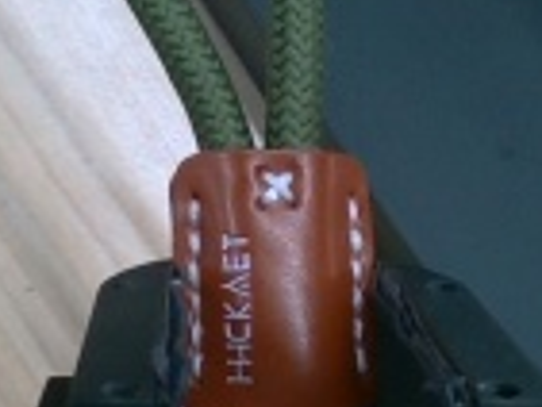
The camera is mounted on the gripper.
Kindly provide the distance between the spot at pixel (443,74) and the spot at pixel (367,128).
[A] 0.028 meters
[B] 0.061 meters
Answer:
A
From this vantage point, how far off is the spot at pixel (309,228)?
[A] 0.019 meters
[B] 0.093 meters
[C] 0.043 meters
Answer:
B
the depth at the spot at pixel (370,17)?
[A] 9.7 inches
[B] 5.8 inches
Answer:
A
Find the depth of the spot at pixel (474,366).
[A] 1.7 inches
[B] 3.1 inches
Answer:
B
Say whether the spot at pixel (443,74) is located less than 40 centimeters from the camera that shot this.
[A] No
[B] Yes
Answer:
B
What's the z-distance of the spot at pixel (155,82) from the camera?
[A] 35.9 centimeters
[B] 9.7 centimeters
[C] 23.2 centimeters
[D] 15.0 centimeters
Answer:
C
